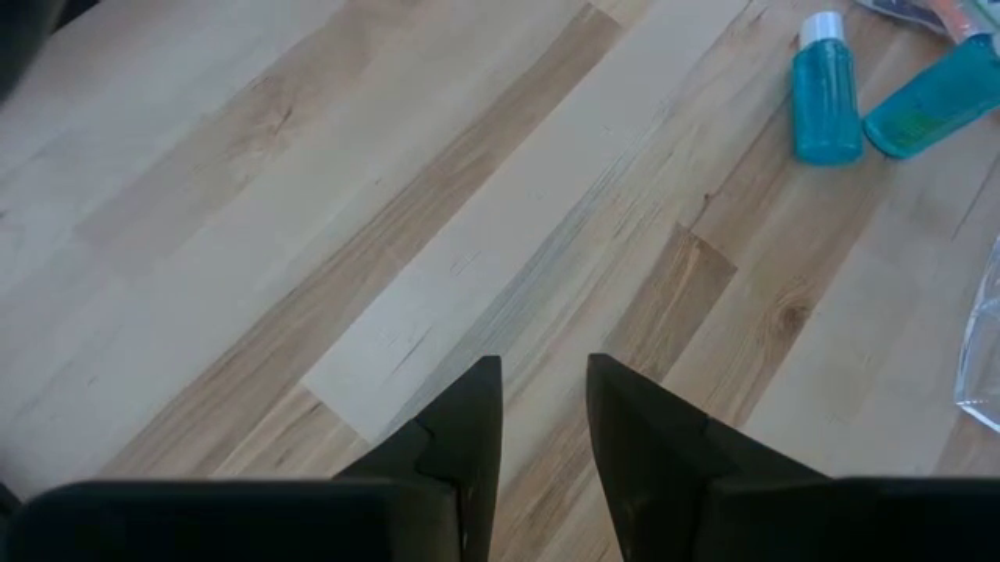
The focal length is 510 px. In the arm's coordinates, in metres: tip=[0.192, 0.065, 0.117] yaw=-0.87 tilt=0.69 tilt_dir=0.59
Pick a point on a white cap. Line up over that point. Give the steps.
White cap: at (824, 24)
Spot straight below the gripper: (502, 420)
Gap right in the picture ≈ 0.185 m
Gap up in the picture ≈ 0.221 m
Picture right, in the arm's axes = (cos(yaw), sin(yaw)) = (cos(-0.87), sin(-0.87)) = (0.645, -0.764)
Picture up, in the arm's axes = (-sin(yaw), cos(yaw)) = (0.764, 0.645)
Move = gap right · picture right + gap up · picture up = 0.185 · (0.645, -0.764) + 0.221 · (0.764, 0.645) = (0.288, 0.001) m
New position = tip + move = (0.192, 0.065) + (0.288, 0.001) = (0.480, 0.066) m
Length of the move = √(0.288² + 0.001²) = 0.288 m
Lined up before the move (within 0.02 m)? 0.288 ≥ 0.02, so no
